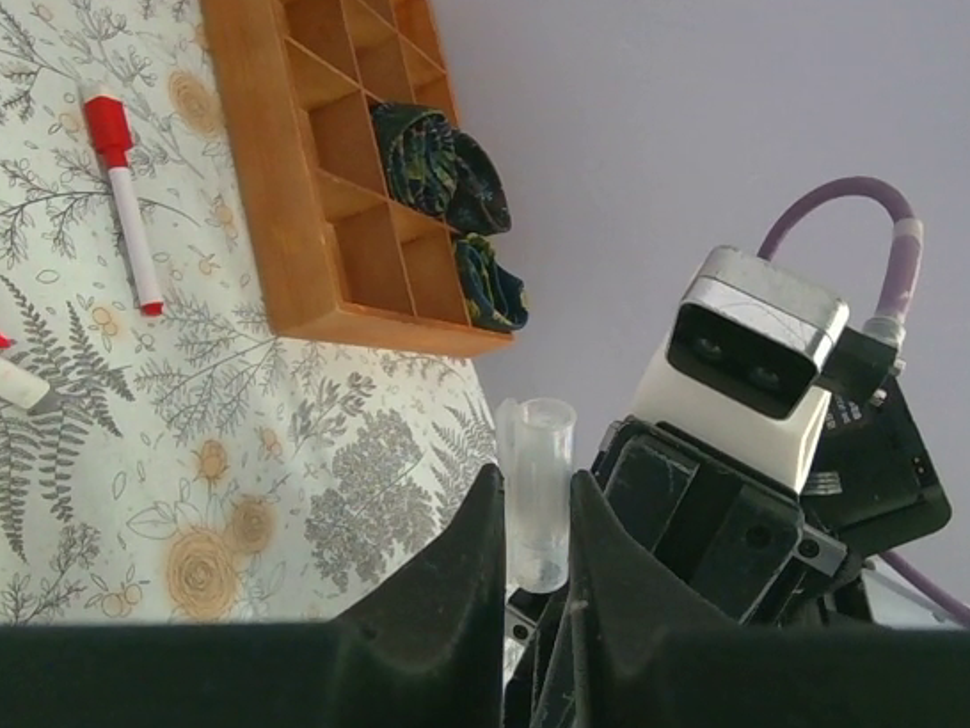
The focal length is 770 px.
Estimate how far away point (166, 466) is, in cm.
34.6
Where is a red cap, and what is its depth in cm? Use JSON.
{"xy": [103, 107], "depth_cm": 35.5}
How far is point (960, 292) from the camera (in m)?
0.653
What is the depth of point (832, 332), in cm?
20.6
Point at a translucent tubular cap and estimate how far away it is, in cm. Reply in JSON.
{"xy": [537, 421], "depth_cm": 13.9}
